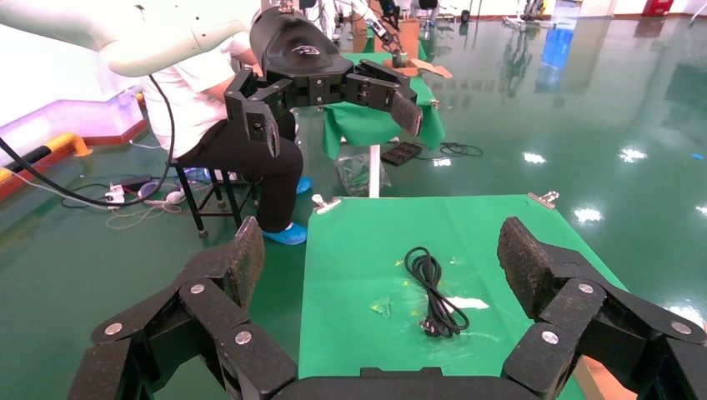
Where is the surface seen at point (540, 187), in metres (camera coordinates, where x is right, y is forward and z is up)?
(1.140, 2.234, 0.100)

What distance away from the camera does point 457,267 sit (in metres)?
0.753

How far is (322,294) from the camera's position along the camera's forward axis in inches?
27.24

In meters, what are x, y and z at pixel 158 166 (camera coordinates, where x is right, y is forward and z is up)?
(-1.373, 2.520, 0.264)

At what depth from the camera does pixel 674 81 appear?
3.753m

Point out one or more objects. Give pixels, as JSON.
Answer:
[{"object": "looped power cord", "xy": [433, 292]}]

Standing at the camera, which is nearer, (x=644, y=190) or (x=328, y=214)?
(x=328, y=214)

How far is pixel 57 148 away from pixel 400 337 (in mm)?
2880

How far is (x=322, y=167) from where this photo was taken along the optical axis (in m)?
2.501

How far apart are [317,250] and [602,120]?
125.95 inches

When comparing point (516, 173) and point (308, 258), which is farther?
point (516, 173)

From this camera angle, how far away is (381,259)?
30.42 inches

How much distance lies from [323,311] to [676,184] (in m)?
2.574

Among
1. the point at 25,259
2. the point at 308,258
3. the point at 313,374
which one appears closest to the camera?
the point at 313,374

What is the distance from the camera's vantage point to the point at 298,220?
2.025 meters

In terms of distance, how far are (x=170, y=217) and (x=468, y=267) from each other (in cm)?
181.6

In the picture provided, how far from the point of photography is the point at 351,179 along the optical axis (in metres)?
2.377

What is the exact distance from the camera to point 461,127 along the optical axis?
9.796 feet
